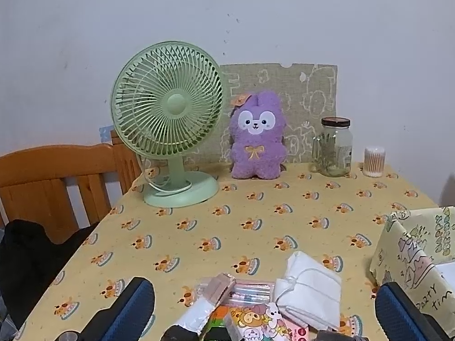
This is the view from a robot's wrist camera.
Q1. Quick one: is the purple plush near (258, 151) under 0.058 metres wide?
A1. no

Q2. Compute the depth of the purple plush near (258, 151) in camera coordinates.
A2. 64.5 centimetres

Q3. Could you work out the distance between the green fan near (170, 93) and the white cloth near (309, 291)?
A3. 36.6 centimetres

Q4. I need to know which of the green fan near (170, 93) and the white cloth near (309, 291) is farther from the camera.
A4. the green fan

